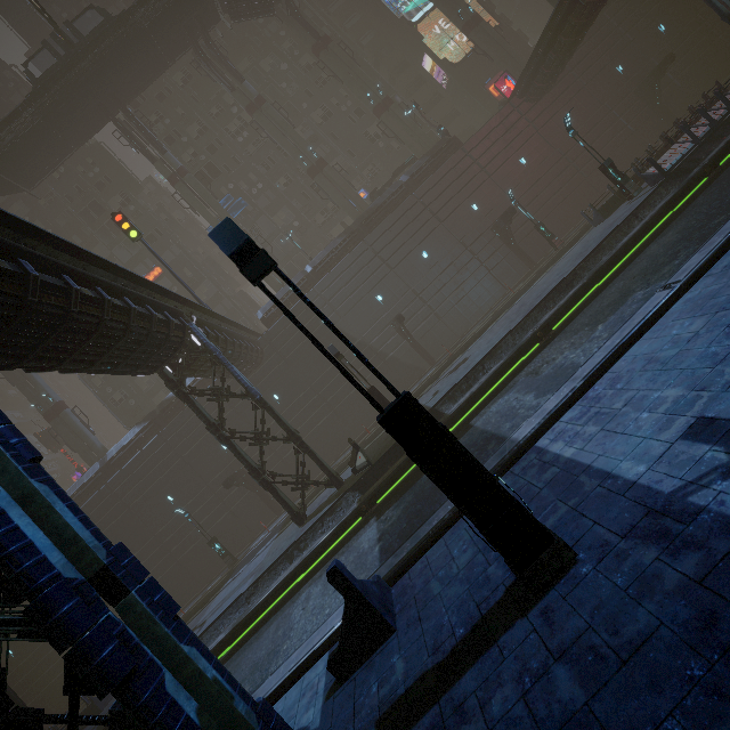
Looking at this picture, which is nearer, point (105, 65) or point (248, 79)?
point (105, 65)

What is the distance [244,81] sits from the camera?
121 feet

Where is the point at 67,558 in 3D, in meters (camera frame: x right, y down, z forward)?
(-3.96, 2.58, 4.87)

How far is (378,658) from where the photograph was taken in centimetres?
510

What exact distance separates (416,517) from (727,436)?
336 inches

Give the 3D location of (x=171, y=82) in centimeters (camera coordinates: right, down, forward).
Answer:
(-2334, -3408, 4406)

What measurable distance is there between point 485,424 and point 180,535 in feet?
95.1

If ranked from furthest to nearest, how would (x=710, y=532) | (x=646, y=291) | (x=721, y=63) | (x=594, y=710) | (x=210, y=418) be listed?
(x=721, y=63), (x=210, y=418), (x=646, y=291), (x=710, y=532), (x=594, y=710)

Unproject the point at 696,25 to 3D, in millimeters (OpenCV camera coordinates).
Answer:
(29788, -30505, 32812)

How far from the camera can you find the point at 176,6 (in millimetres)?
32094

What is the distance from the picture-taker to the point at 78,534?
4.88 metres

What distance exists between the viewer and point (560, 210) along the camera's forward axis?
32125 mm

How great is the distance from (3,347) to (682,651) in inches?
546

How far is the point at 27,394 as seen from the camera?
35.3m

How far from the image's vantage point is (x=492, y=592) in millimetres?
4422

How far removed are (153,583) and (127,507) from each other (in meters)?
31.9

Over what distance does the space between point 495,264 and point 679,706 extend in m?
32.6

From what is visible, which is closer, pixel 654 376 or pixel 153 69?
pixel 654 376

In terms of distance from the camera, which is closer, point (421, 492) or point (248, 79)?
point (421, 492)

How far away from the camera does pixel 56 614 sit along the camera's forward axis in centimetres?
400

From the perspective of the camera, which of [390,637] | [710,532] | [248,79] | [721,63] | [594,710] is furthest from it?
[248,79]

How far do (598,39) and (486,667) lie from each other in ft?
156

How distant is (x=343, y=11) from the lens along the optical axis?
154ft
